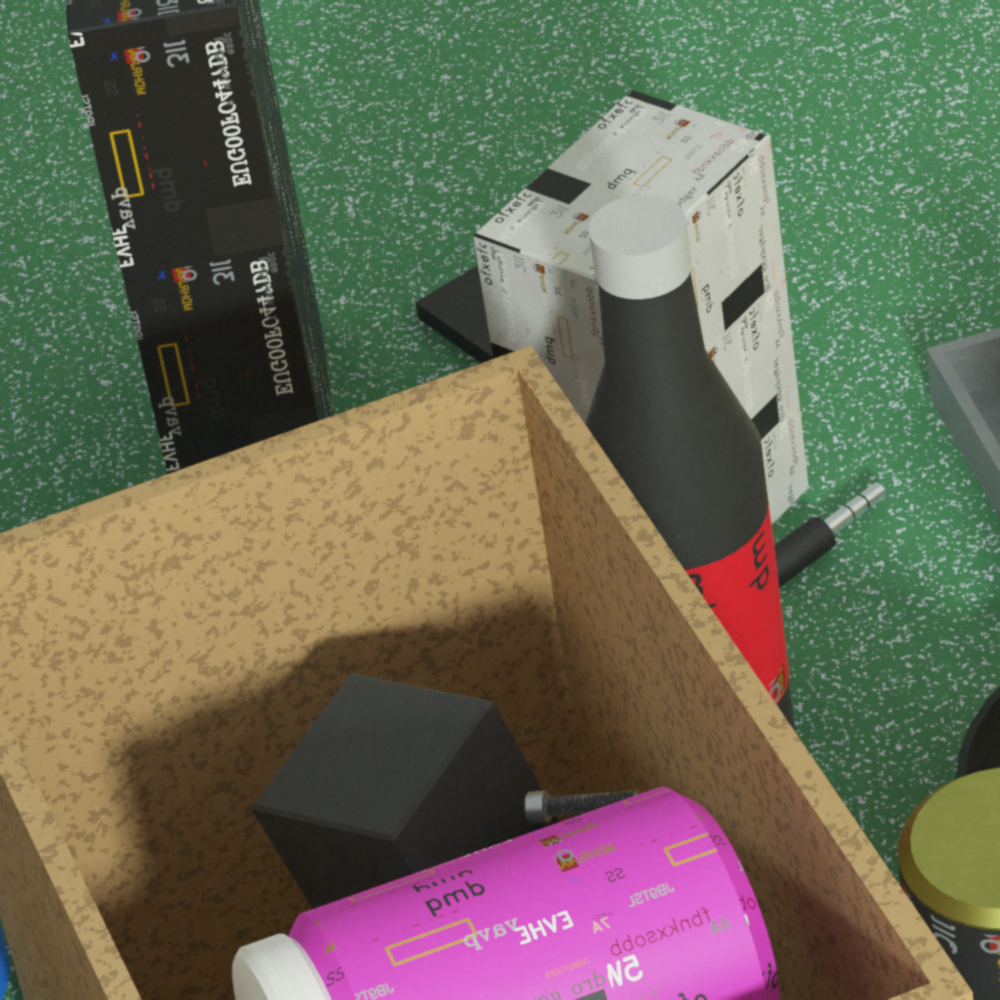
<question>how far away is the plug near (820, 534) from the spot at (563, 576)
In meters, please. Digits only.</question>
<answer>0.22</answer>
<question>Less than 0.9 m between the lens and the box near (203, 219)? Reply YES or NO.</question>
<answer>NO</answer>
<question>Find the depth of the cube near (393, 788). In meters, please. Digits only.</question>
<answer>1.36</answer>
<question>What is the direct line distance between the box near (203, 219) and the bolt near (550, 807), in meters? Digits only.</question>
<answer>0.26</answer>
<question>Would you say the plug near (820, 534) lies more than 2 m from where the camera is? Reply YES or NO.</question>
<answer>NO</answer>
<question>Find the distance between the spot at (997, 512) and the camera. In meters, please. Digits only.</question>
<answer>1.67</answer>
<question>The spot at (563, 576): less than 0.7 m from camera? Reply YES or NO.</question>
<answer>NO</answer>
